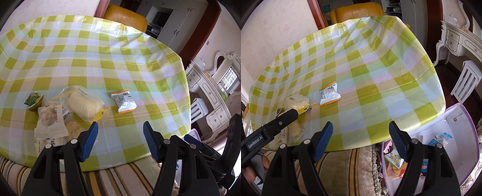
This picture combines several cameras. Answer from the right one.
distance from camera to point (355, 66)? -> I'd say 32.8 centimeters.
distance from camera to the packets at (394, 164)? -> I'd say 18.3 centimeters.
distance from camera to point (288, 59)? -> I'd say 45.6 centimeters.
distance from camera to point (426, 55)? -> I'd say 18.9 centimeters.
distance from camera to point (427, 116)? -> I'd say 16.8 centimeters.
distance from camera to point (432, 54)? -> I'd say 107.3 centimeters.
